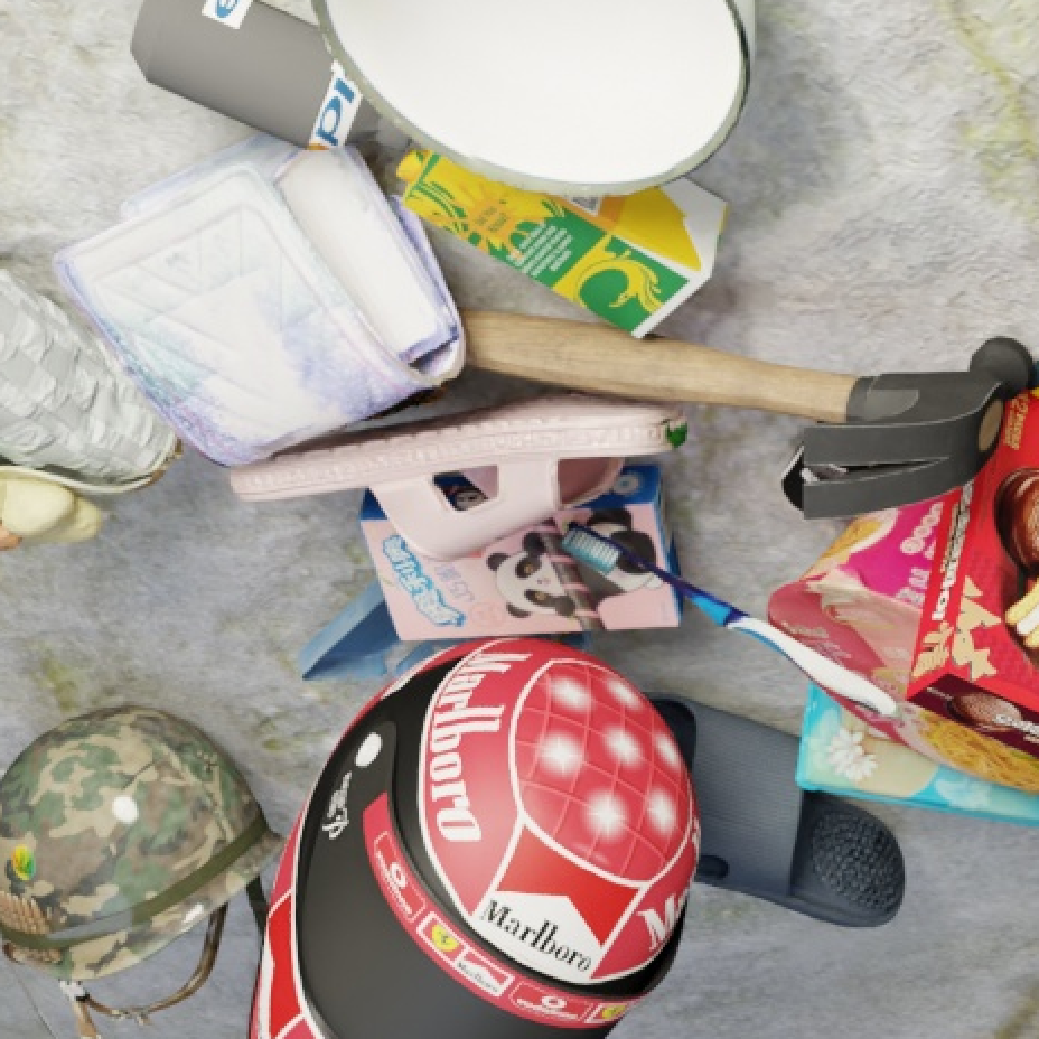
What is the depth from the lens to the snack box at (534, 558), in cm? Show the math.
Opposite edges: (375, 576), (672, 541)
True size across the line of sight ~ 15.3 cm
Apparent size = sqrt((672 - 375)**2 + (576 - 541)**2) = 299 px
Focal length ~ 2050 px
Depth = focal length * true size / apparent size = 2050 * 15.3 / 299 = 104.9 cm
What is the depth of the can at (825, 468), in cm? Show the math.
Opposite edges: (820, 425), (820, 517)
True size across the line of sight ~ 4.3 cm
Apparent size = 517 - 425 = 92 px
Depth = focal length * true size / apparent size = 2050 * 4.3 / 92 = 95.8 cm
